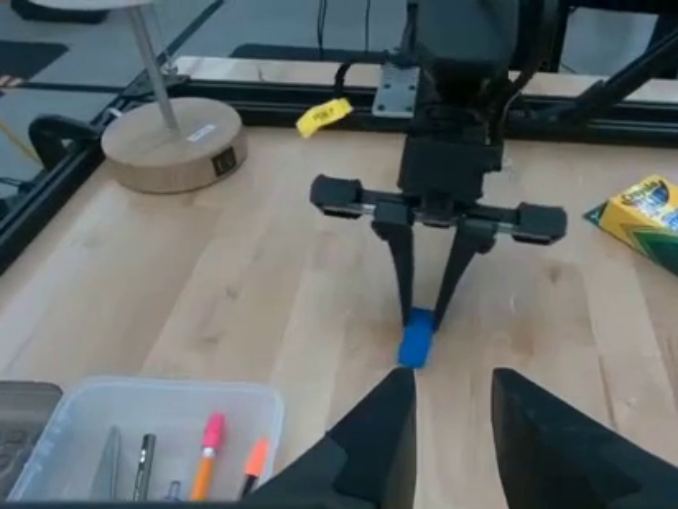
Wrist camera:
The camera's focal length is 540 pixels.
On the horizontal axis of the image, the gripper is positioned relative to the orange pencil located at 214,425 on the right.
Compared with the orange pencil located at 214,425, the tiny blue eraser located at 415,345 sits to the right in the photo.
The vertical direction in the image that takes the gripper toward the orange pencil located at 214,425 is down.
the on-screen vertical direction for getting the tiny blue eraser located at 415,345 to the orange pencil located at 214,425 is down
